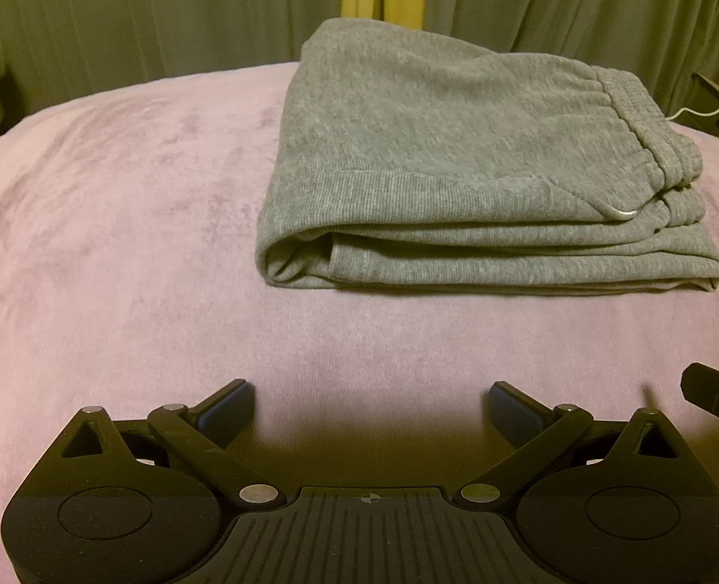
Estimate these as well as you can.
Where along the depth axis is the spot at (572, 544), counting from the camera? Round it.

It's 4 cm away.

At what distance from the camera does the spot at (364, 91) appear? Round it.

About 18 cm from the camera.

What's the camera depth reading for the spot at (410, 0)? Round it.

Close to 80 cm.

Checking: how far is the spot at (391, 371) from my camera right now? Round it.

About 14 cm from the camera.

When you look at this photo, can you tell me which of the two, the spot at (347, 278) or the spot at (217, 411), is positioned farther away from the camera that took it?

The spot at (347, 278) is the farther one.

